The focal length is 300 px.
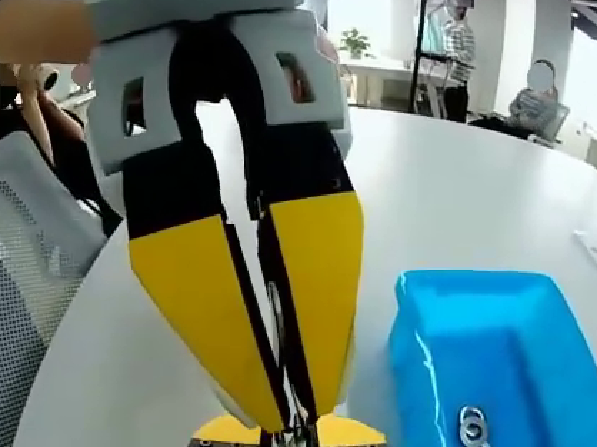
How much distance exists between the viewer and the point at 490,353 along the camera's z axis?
0.160m

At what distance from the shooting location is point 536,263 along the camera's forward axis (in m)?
0.239

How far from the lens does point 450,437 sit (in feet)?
0.385

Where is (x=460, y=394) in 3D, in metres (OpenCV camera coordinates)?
(0.098, 0.096, 0.139)

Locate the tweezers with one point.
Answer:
(277,320)

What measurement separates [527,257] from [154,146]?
32.7cm

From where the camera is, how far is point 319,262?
6.2 centimetres

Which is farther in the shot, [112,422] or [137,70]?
[112,422]

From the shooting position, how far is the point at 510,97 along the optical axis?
3.040 metres

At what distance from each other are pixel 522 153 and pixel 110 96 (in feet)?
2.429

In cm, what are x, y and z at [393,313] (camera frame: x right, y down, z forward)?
(6.6, 6.0, 19.4)

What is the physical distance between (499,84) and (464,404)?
15.134 ft

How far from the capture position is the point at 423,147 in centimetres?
46.8

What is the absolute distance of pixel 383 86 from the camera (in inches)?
100.23

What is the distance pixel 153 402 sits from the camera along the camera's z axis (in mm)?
137

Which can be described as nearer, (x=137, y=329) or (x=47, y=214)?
(x=137, y=329)

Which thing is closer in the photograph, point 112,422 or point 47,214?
point 112,422

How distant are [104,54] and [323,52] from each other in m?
0.075
